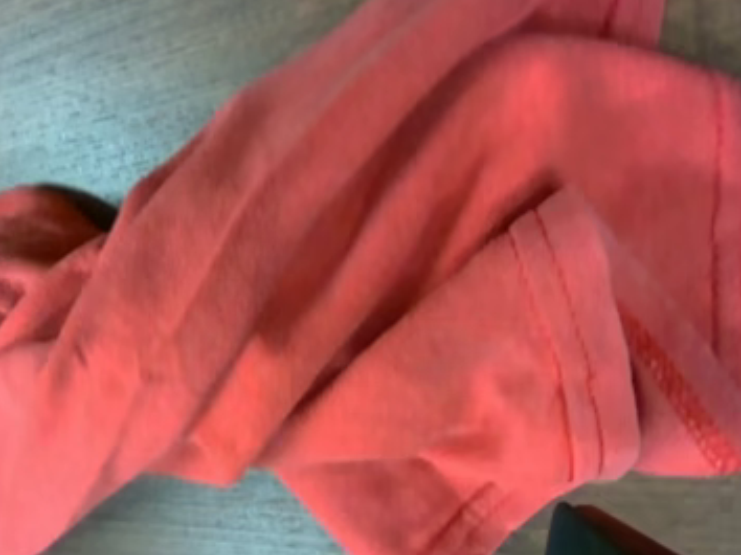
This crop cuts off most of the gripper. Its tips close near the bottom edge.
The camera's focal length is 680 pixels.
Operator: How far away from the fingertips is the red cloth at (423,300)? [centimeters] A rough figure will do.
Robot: 7 cm.
